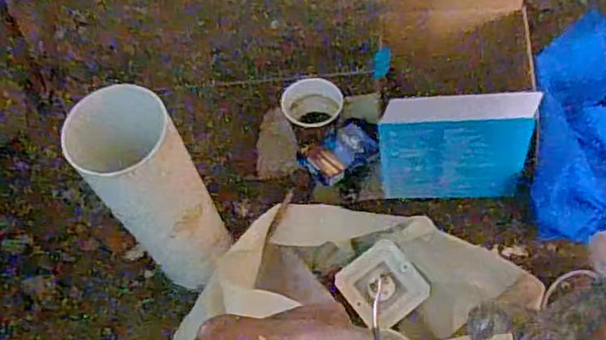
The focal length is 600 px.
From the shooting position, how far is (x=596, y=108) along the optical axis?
754 mm

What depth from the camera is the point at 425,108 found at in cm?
68.4

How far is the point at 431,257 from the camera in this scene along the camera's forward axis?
26.72 inches

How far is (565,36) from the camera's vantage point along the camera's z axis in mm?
800

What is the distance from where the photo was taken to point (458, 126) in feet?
2.260

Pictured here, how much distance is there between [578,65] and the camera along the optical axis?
77.7cm

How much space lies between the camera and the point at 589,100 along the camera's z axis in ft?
2.491

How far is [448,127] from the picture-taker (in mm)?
690

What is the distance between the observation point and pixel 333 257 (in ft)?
2.279

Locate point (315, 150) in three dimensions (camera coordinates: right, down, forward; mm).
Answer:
(19, -20, 735)
